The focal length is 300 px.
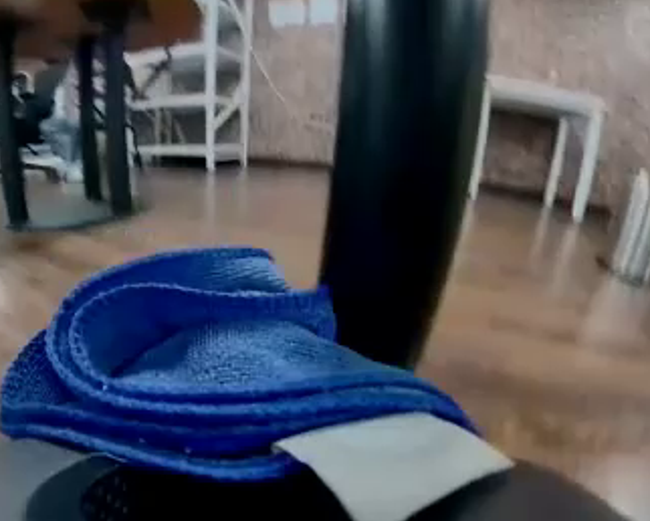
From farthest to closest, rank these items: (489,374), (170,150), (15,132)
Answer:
1. (170,150)
2. (15,132)
3. (489,374)

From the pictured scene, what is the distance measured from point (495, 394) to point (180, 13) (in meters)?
1.193

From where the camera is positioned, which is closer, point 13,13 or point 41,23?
point 13,13

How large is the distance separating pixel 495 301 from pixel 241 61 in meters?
2.548

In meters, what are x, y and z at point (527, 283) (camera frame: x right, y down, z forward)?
(0.440, 0.049, 0.630)

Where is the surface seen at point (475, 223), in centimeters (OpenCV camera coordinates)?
(54.9, -13.2, 109.7)

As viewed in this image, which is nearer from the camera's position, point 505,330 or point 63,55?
point 505,330

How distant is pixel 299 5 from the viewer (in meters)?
1.991

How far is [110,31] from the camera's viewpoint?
0.641 metres

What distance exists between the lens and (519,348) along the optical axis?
40.6cm

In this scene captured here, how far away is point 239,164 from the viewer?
7.658 ft

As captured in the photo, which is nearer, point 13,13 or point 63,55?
point 13,13

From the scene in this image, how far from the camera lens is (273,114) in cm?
233.4

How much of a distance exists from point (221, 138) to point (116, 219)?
196.4cm

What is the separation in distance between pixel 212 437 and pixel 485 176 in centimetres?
239.9

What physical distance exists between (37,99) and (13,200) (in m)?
1.377

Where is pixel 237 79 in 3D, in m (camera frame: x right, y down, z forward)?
(-0.683, -1.540, 2.277)

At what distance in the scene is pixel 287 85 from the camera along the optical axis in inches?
87.75

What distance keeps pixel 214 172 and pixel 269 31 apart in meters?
1.359

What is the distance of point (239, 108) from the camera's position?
2.343 meters

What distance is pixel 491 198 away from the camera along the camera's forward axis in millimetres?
1715

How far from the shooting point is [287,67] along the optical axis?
7.164ft

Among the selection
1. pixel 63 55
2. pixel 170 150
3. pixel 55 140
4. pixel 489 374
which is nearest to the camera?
pixel 489 374
